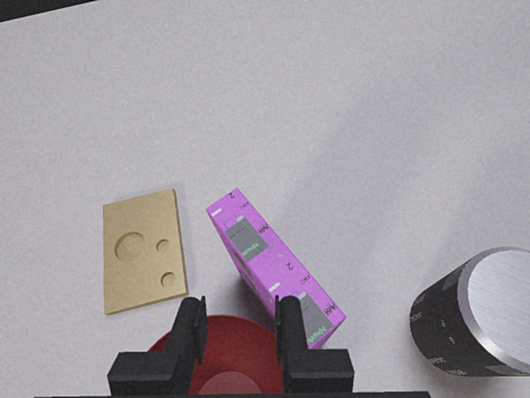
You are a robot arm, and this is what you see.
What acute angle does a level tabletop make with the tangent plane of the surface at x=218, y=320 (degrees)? 75 deg
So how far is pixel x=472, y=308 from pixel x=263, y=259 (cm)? 12.7 cm
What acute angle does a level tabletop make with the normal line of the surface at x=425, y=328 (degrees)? 0 deg
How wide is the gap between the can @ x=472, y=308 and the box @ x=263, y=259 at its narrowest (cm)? 7.4 cm
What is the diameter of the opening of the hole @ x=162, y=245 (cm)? 1.4 cm
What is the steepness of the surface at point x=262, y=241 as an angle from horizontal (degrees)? 0 deg
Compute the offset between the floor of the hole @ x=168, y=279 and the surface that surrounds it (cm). 0.7 cm
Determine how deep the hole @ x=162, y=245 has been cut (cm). 0.6 cm
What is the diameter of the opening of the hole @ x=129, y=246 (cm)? 3.2 cm
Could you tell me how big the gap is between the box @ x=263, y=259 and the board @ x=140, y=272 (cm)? 5.2 cm
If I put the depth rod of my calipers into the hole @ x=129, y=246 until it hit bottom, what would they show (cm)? 0.7 cm
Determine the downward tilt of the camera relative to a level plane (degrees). 62 deg
